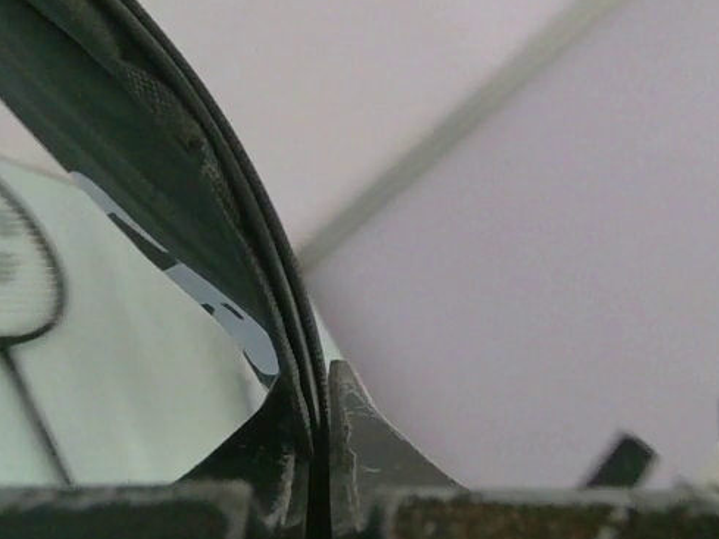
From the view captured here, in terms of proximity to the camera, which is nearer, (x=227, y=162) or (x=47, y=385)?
(x=227, y=162)

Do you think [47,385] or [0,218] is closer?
[47,385]

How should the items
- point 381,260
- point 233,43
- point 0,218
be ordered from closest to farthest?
point 0,218 → point 233,43 → point 381,260

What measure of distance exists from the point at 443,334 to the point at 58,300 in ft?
1.93

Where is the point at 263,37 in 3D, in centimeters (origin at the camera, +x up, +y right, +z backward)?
(26.6, -11.0, -72.8)

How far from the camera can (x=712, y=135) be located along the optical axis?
33.82 inches

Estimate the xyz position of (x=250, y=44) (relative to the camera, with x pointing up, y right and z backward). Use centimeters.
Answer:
(25.7, -12.5, -72.7)

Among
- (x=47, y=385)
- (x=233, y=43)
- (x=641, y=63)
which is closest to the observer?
(x=47, y=385)

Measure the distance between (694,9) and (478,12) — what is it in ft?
0.98

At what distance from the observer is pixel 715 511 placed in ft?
0.11

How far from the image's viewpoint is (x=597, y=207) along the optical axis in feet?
2.99

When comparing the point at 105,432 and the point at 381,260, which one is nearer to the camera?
the point at 105,432

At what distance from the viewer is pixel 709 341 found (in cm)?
81.6

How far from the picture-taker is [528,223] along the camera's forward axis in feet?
3.14

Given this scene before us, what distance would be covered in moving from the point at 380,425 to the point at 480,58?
0.95 meters

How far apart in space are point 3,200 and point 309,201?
509 mm

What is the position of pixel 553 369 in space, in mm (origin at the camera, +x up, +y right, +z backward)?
(-142, 273, -899)

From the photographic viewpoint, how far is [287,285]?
0.319ft

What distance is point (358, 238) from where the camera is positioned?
1.09 m

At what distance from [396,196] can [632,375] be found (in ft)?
1.50

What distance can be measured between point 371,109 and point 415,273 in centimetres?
27.0

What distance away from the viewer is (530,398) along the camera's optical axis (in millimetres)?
907

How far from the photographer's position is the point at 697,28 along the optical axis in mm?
891
